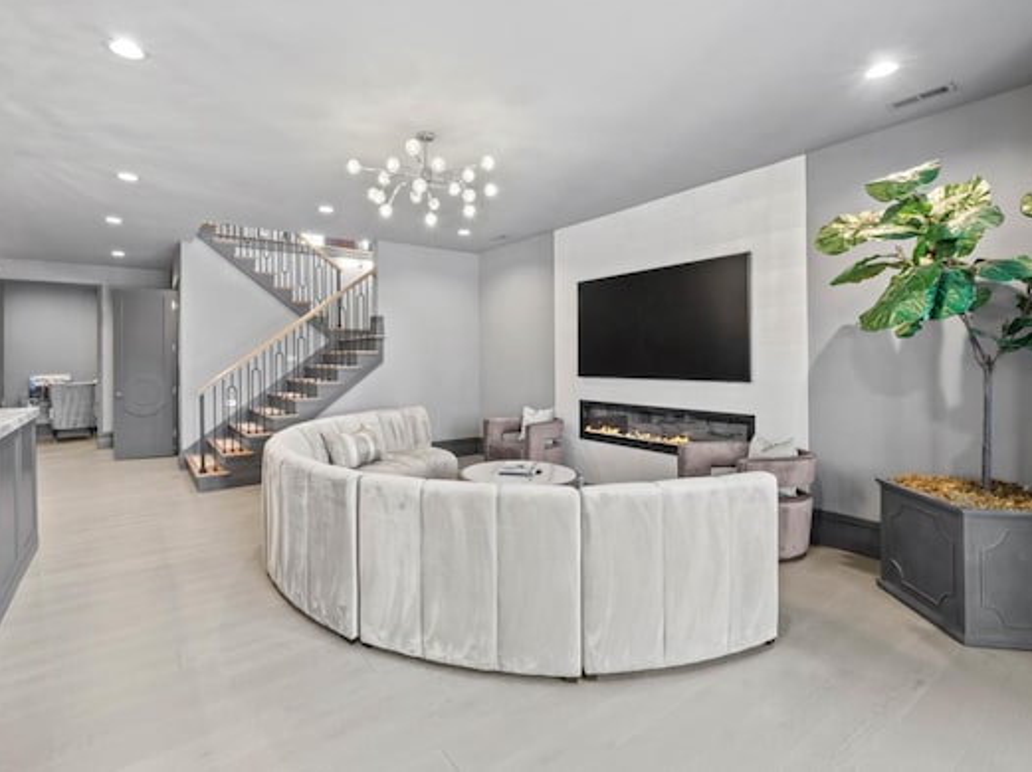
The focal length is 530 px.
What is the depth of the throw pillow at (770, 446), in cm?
411.3
